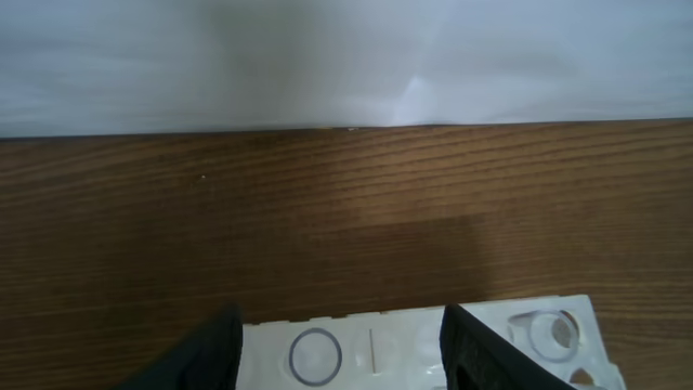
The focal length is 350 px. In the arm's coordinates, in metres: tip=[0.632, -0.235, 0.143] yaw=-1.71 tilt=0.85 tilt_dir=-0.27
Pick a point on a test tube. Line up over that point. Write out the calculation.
Test tube: pixel (315, 354)
Where the gripper would land: (328, 328)
Gap right in the image ~ -0.005 m
Gap up in the image ~ -0.010 m
Image right, in the arm's axes = (cos(yaw), sin(yaw)) = (cos(-1.71), sin(-1.71)) = (-0.139, -0.990)
Image up, in the arm's axes = (-sin(yaw), cos(yaw)) = (0.990, -0.139)
Move = gap right * image right + gap up * image up = -0.005 * (-0.139, -0.990) + (-0.010) * (0.990, -0.139) = (-0.009, 0.006) m
New position = tip + move = (0.632, -0.235) + (-0.009, 0.006) = (0.623, -0.229) m
Distance to move = sqrt((-0.009)**2 + 0.006**2) = 0.011 m
Lined up to begin with (within 0.02 m)? 0.011 < 0.02, so yes
